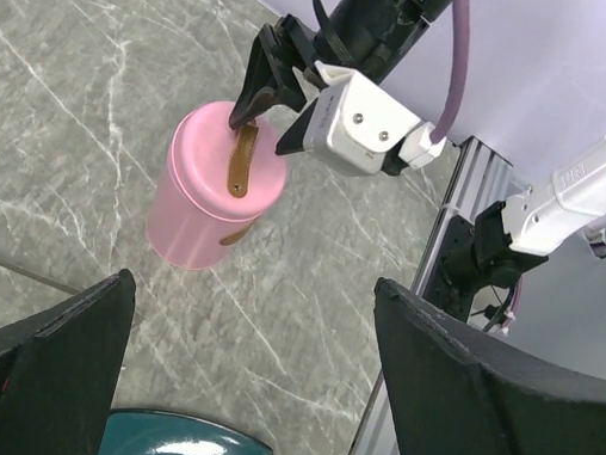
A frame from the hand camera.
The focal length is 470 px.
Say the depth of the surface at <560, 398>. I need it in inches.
It's roughly 2.2 inches from the lens.
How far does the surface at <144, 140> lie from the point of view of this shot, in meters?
Looks like 0.568 meters.
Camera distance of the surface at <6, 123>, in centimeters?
About 50.1 centimeters from the camera.
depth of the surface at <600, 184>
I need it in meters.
Estimated at 0.459 meters.
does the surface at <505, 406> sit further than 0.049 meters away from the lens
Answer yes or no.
yes
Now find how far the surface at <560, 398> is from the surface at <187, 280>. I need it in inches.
Just about 19.2 inches.
